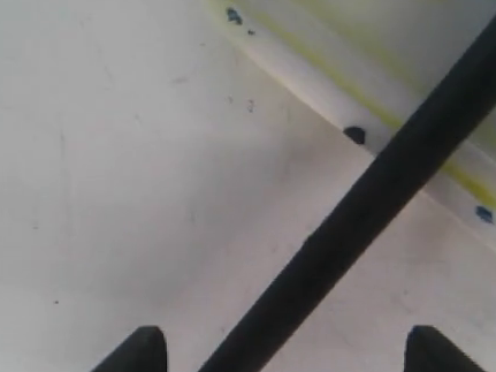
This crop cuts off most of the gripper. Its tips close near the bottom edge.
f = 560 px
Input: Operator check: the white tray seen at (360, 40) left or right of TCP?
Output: Right
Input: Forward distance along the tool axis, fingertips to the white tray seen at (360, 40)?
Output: 1.8 in
